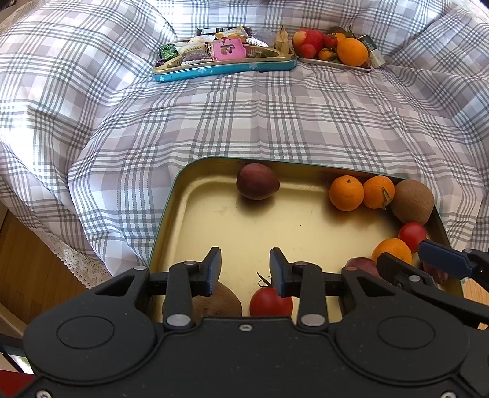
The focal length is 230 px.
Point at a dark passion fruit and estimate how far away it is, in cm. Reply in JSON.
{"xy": [257, 181], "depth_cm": 22.2}
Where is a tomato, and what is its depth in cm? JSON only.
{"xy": [412, 233], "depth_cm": 19.6}
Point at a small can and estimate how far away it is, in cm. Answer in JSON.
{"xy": [373, 52], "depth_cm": 42.2}
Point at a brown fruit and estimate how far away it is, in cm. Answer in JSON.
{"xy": [217, 302], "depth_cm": 15.0}
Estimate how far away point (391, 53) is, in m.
0.423
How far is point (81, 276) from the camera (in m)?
0.350
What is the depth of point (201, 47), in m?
0.371
